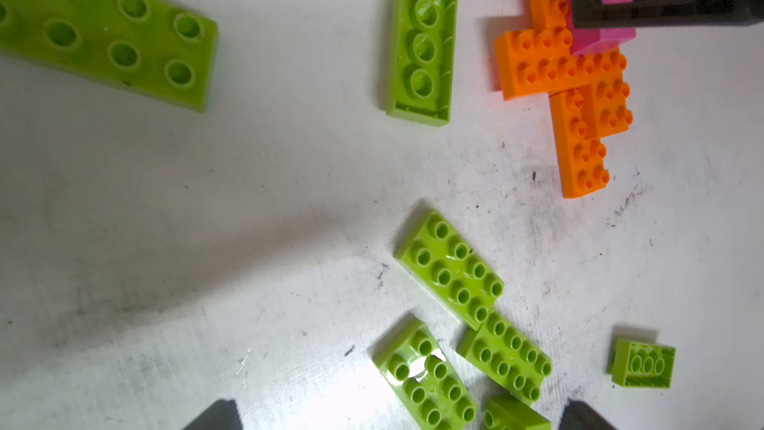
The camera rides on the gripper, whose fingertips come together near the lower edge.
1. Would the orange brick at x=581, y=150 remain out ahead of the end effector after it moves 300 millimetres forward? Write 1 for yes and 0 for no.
0
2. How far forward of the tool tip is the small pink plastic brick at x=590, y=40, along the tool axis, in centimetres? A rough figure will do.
15 centimetres
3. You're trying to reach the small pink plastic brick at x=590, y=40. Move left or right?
right
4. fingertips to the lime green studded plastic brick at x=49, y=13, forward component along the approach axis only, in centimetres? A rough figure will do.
6 centimetres
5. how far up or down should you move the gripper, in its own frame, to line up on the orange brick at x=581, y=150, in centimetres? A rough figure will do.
up: 4 centimetres
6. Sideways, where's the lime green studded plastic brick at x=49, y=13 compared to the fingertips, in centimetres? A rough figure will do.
left: 11 centimetres
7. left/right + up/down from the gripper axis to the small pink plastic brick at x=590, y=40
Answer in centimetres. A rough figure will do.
right: 11 centimetres, up: 9 centimetres
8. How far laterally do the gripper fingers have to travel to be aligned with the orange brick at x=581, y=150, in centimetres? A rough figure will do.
right: 11 centimetres
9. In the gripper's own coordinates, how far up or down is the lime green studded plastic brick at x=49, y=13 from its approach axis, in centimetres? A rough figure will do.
up: 10 centimetres
